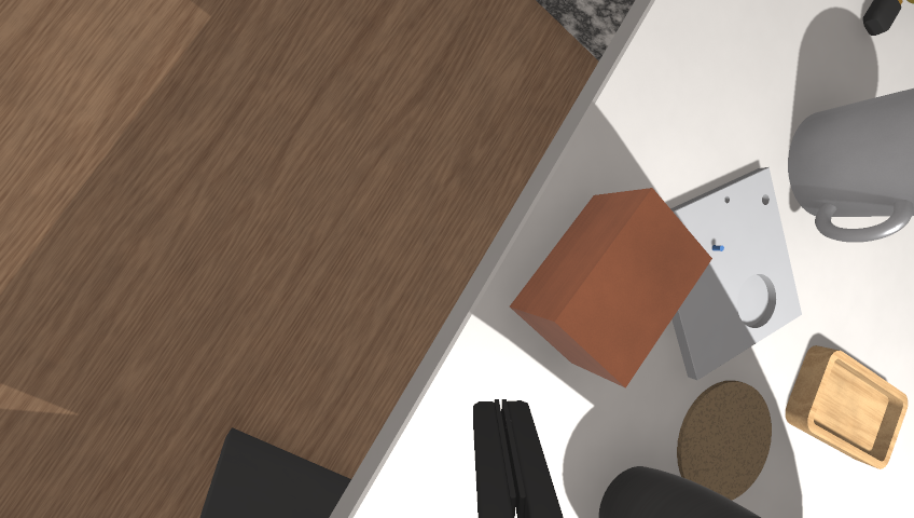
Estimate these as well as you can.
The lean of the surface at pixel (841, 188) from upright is 1 degree.
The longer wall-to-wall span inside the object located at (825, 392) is 4.4 inches.
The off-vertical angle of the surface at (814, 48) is 90 degrees.
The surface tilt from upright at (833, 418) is 90 degrees.
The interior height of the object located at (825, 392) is 0.4 inches.
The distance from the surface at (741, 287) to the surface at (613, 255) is 6.9 inches.
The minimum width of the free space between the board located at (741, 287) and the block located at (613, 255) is 0.2 inches.
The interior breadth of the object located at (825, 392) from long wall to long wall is 2.3 inches.
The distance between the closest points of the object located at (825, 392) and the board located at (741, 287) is 1.6 inches.
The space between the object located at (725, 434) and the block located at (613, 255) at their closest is 4.3 inches.
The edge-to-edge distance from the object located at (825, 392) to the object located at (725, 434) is 0.9 inches.
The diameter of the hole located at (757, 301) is 1.7 inches.
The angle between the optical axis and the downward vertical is 20 degrees.
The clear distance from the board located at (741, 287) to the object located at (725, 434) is 0.7 inches.
